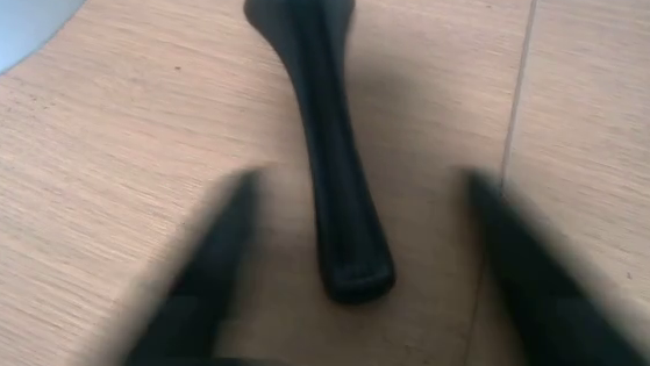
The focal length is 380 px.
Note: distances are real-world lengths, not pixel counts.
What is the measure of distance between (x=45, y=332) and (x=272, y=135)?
0.10 metres

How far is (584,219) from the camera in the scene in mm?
131

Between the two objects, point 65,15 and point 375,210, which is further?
point 65,15

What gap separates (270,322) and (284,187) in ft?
0.16

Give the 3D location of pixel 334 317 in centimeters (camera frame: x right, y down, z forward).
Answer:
(0.3, 4.4, 12.4)

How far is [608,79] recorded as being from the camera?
0.15m

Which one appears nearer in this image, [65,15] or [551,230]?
[551,230]

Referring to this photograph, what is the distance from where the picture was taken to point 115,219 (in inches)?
5.68

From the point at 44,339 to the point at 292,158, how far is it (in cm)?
10.3

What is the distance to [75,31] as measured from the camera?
0.18 m

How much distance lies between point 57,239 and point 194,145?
60 millimetres

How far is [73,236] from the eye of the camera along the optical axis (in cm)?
14.2

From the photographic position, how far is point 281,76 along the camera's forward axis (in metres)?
0.16

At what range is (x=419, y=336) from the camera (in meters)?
0.12

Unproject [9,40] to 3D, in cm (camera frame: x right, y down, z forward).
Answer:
(-13.5, -6.1, 16.6)

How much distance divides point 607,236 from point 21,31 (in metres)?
0.25

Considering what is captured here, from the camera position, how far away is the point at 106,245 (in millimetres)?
140

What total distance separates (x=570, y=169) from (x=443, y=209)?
0.165ft

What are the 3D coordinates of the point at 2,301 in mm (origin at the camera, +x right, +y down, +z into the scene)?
(-111, 41, 131)

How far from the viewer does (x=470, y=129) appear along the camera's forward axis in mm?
145
